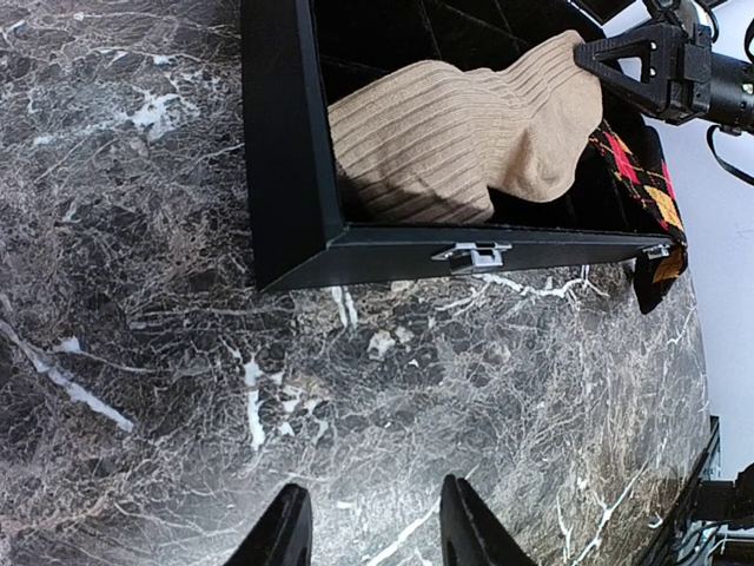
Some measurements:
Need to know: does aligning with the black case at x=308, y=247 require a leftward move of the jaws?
Yes
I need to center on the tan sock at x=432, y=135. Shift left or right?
right
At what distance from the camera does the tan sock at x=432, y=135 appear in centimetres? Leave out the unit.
16.9
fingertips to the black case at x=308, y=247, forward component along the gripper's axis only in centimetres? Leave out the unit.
5.4
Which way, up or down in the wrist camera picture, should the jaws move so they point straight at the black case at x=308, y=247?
up
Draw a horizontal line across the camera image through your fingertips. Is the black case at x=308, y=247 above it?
Yes
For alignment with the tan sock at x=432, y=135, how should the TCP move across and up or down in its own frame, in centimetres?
right 2.7, up 7.6
